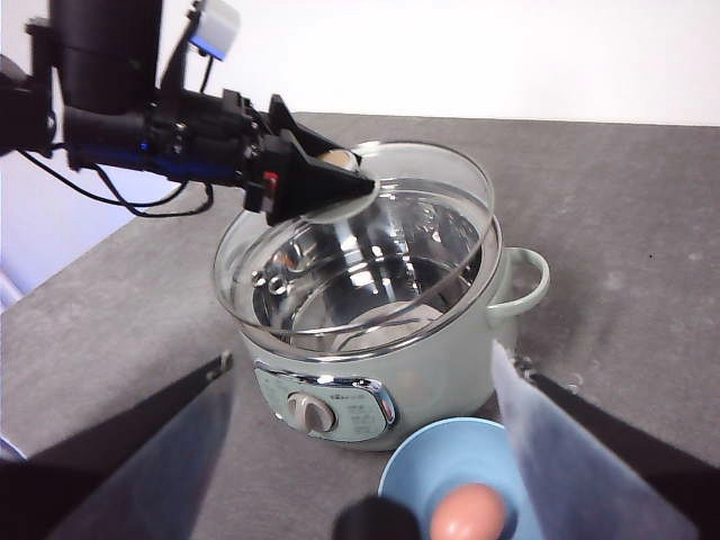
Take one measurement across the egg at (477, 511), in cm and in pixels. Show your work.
Real size ≈ 4.9 cm
Edge pixels: (434, 511), (505, 511)
Apparent size = 505 − 434 = 71 px
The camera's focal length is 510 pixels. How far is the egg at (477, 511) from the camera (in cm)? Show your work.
Distance from the camera = focal length × real size ÷ apparent size = 510 × 4.9 ÷ 71 = 35.2 cm
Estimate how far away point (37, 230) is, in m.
1.38
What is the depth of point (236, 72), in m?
1.11
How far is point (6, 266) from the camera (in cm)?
138.0
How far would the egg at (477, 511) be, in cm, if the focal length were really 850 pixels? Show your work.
Distance from the camera = focal length × real size ÷ apparent size = 850 × 4.9 ÷ 71 = 58.7 cm
